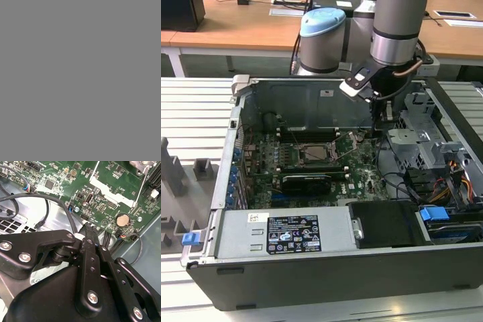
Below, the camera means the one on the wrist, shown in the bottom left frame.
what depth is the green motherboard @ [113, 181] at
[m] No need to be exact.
Around 0.18 meters
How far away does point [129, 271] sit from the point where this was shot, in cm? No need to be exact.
Around 11 centimeters
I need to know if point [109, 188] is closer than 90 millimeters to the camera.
No
